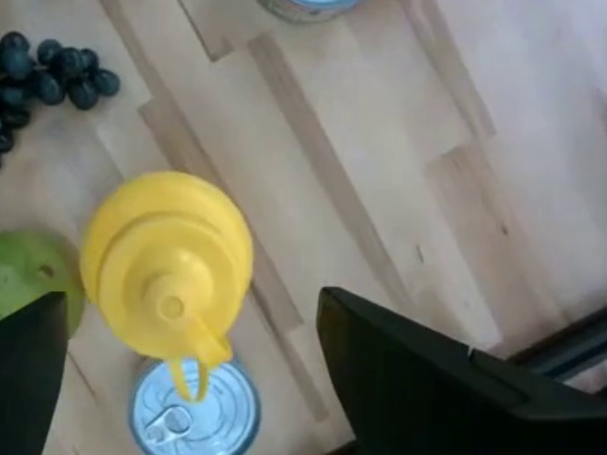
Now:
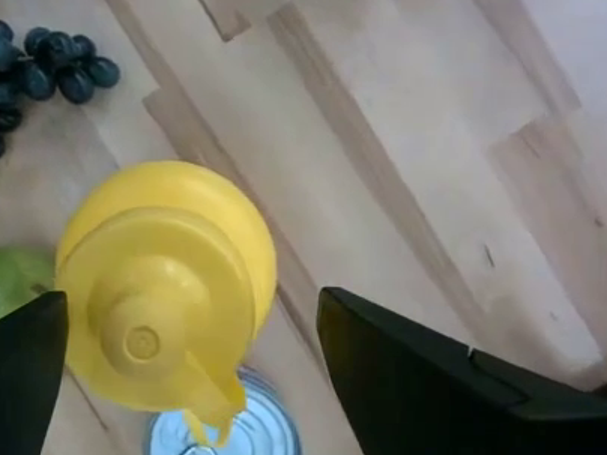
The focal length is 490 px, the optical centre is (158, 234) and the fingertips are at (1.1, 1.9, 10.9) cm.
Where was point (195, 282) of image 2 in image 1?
[202, 268]
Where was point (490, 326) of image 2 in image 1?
[418, 313]
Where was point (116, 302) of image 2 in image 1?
[153, 278]
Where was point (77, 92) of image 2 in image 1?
[83, 99]
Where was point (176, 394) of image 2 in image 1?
[187, 344]
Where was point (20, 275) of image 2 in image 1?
[29, 257]
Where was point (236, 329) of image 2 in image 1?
[229, 304]
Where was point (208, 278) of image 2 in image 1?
[211, 266]
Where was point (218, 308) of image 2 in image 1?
[217, 288]
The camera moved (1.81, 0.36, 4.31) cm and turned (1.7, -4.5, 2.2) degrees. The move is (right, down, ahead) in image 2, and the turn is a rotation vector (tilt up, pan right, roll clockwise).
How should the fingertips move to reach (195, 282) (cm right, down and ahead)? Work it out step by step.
Same point in image 1: (202, 268)
Lens distortion: small
Corrected for the turn = (202, 268) rotated by (-1.7, 4.5, -2.2) degrees = (243, 281)
Parallax in x = 243 - 195 = 48 px
Pixels from centre = 243 - 158 = 85 px
Depth = (focal length * move right - pixels from centre * move ahead) / parallax = (490 * 1.81 - 85 * 4.31) / 48 = (886.9 - 366.35) / 48 = 520.55 / 48 = 10.8 cm
Right of the camera = (x - centre x) * depth / focal length = (195 - 158) * 10.8 / 490 = 0.8 cm
Down from the camera = (y - centre y) * depth / focal length = (282 - 234) * 10.8 / 490 = 1.1 cm
Offset = (right, down, depth) - fingertips = (0.8, 1.1, 10.8) - (1.1, 1.9, 10.9) = (-0.3, -0.8, -0.1) cm
Is that point where the fingertips would close? yes
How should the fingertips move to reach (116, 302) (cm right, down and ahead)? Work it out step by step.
Same point in image 1: (153, 278)
Lens distortion: small
Corrected for the turn = (153, 278) rotated by (-1.7, 4.5, -2.2) degrees = (194, 292)
Parallax in x = 194 - 116 = 78 px
Pixels from centre = 194 - 158 = 36 px
Depth = (focal length * move right - pixels from centre * move ahead) / parallax = (490 * 1.81 - 36 * 4.31) / 78 = (886.9 - 155.16) / 78 = 731.74 / 78 = 9.4 cm
Right of the camera = (x - centre x) * depth / focal length = (116 - 158) * 9.4 / 490 = -0.8 cm
Down from the camera = (y - centre y) * depth / focal length = (302 - 234) * 9.4 / 490 = 1.3 cm
Offset = (right, down, depth) - fingertips = (-0.8, 1.3, 9.4) - (1.1, 1.9, 10.9) = (-1.9, -0.6, -1.5) cm
Is that point where the fingertips would close? maybe
